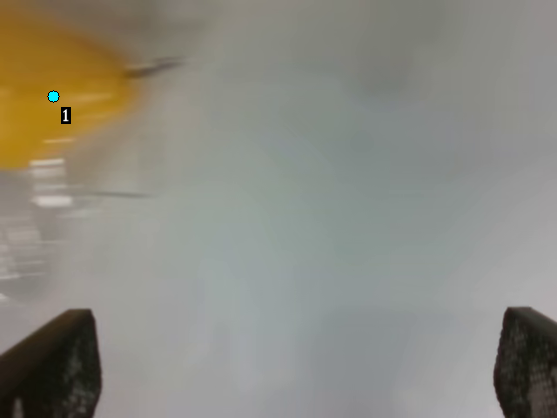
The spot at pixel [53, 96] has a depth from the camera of 0.236 m.
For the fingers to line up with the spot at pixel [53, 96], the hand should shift 0.104 m to the left.
